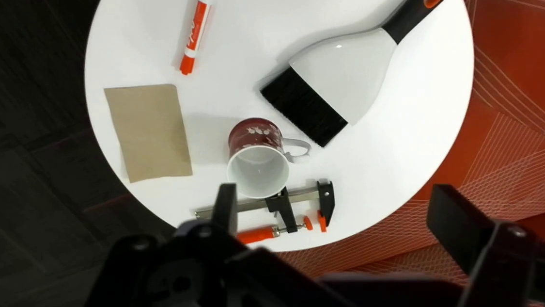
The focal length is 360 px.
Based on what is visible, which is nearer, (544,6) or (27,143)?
(544,6)

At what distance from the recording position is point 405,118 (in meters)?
0.595

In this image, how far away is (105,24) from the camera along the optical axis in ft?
1.565

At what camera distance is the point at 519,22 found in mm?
814

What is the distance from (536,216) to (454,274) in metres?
0.324

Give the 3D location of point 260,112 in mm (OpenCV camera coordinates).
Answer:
(-20, -65, 569)

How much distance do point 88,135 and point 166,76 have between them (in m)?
0.977

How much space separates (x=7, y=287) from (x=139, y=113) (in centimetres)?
178.4

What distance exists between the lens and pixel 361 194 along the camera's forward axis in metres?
0.672

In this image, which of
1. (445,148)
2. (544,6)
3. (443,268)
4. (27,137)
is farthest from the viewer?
(27,137)

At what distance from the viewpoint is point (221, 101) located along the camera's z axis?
55.4 centimetres

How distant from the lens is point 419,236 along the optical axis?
1.125m

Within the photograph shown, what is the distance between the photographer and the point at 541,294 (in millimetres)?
115

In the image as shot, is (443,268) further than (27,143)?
No

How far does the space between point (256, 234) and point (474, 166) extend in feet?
2.205

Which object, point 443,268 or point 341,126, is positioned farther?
point 443,268

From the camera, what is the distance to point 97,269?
174.7 centimetres

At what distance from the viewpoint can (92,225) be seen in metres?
1.580

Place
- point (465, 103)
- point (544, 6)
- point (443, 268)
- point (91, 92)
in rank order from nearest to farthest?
point (91, 92), point (465, 103), point (544, 6), point (443, 268)

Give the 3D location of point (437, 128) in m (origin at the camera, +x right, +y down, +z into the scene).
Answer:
(0.280, -0.042, 0.612)

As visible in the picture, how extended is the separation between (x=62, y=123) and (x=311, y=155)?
1.094 meters

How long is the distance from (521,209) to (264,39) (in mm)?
1022

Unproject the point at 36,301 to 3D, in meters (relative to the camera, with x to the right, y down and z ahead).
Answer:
(-1.226, 0.768, 1.815)
